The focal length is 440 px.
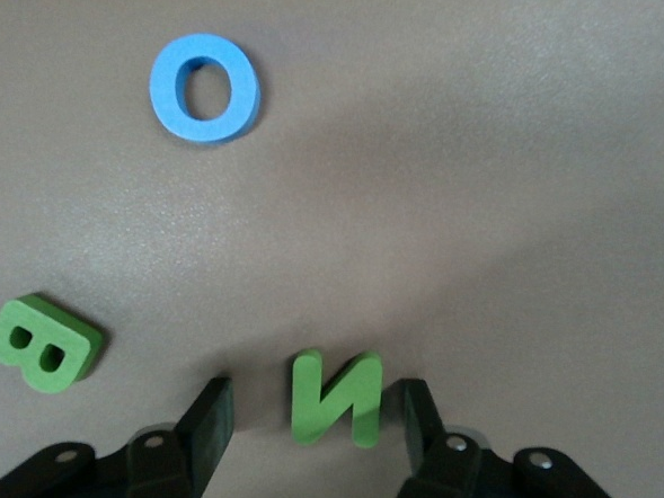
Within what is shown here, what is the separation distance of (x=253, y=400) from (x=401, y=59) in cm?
12.5

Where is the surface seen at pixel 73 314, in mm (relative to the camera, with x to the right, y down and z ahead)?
(-88, 22, 151)

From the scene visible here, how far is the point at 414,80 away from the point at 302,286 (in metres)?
0.076

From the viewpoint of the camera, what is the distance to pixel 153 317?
150 mm

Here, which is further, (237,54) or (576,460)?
(576,460)

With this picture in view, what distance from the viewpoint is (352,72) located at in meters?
0.137

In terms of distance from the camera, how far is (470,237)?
0.144 meters

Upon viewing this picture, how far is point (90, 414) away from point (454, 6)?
18.3 cm

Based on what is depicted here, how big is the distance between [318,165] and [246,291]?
48 millimetres

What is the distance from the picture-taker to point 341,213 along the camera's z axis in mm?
144

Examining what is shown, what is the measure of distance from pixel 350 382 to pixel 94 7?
144mm

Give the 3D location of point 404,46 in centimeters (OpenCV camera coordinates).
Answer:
(2.3, -6.4, 13.6)

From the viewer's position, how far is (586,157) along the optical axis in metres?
0.139

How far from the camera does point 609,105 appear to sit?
136 mm

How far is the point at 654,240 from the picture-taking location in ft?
0.466

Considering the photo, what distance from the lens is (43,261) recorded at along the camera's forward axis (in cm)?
14.9

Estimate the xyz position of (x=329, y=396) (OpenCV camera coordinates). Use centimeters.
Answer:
(-0.1, 4.9, 14.5)

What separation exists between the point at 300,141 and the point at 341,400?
86 mm

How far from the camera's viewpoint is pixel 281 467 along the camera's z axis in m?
0.157

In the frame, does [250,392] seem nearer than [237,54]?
No
